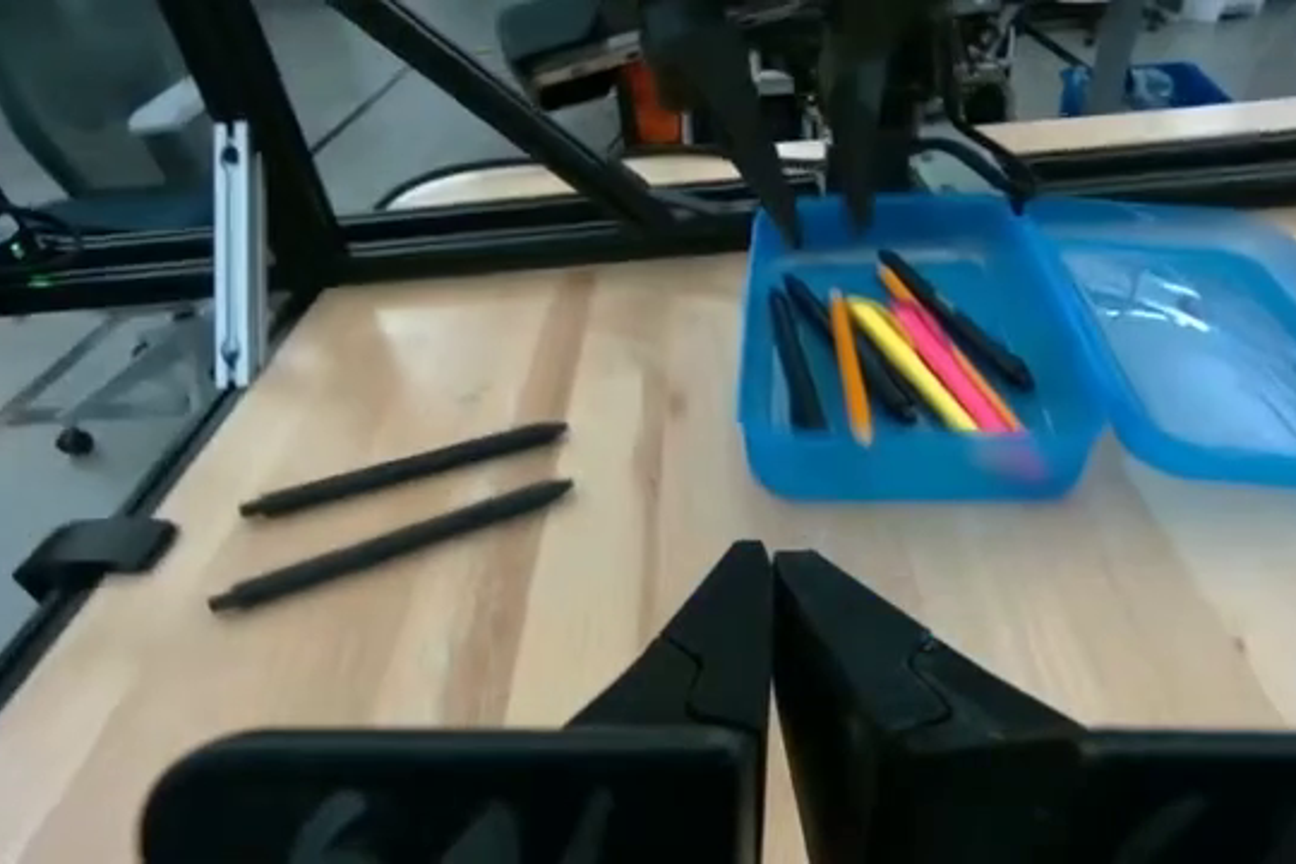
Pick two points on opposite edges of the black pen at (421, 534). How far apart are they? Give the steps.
Real span ≈ 14.4 cm
Edges: (212, 606), (571, 483)
Apparent span = √((571 − 212)² + (606 − 483)²) = 379 px
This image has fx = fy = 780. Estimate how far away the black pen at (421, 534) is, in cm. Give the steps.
Depth = focal length × real span / apparent span = 780 × 14.4 / 379 = 29.6 cm
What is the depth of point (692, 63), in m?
0.250
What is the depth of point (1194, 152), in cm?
49.3
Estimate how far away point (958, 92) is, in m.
0.450
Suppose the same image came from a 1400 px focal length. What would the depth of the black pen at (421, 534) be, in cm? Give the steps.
Depth = focal length × real span / apparent span = 1400 × 14.4 / 379 = 53.2 cm
